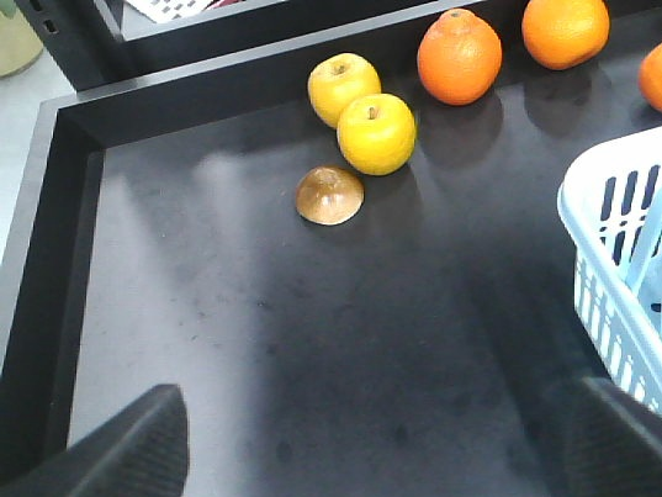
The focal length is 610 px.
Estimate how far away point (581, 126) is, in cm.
64.9
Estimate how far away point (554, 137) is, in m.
0.646
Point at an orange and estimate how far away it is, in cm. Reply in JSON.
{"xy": [459, 56], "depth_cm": 64.1}
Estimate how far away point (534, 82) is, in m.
0.703
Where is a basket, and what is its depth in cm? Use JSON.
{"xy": [623, 215], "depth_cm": 46.8}
